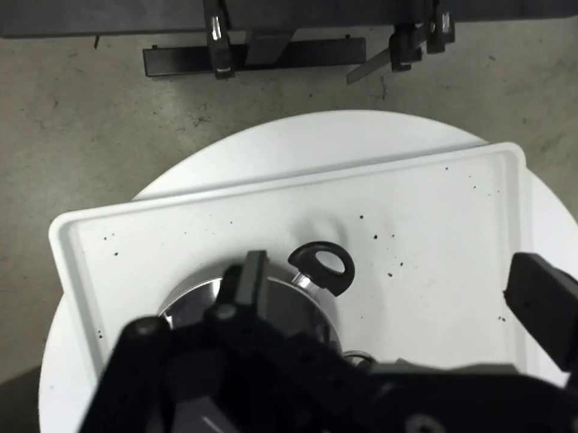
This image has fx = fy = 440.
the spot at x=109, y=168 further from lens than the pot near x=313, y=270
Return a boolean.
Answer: True
